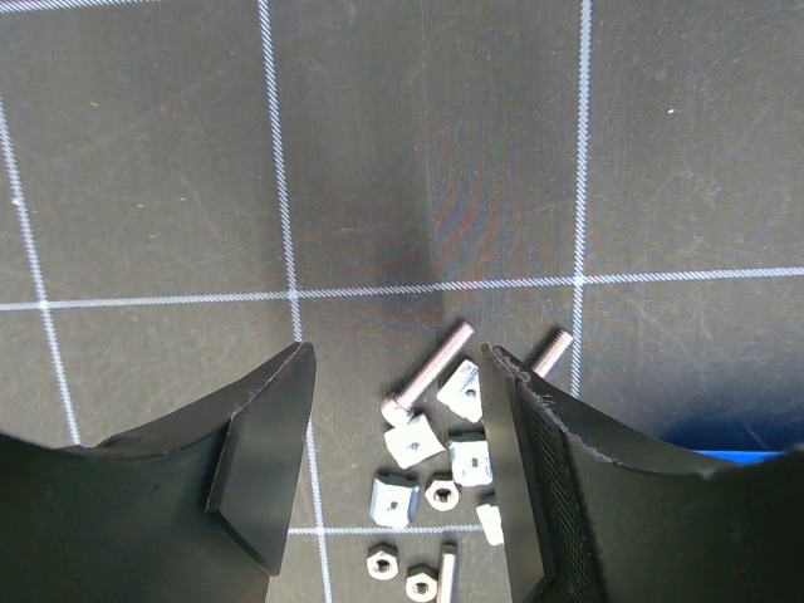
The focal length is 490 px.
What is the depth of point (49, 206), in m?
0.188
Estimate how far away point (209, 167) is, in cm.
18.1
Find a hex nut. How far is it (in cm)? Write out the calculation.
Location: (422, 583)
Opposite edges: (406, 584), (437, 584)
Size in pixels = 437 − 406 = 31 px
Actual size ≈ 1.4 cm
Depth = focal length × actual size / size in pixels = 490 × 1.4 / 31 = 22.1 cm
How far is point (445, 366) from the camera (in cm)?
19.2
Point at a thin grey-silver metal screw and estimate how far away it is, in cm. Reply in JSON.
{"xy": [447, 570], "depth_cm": 21.5}
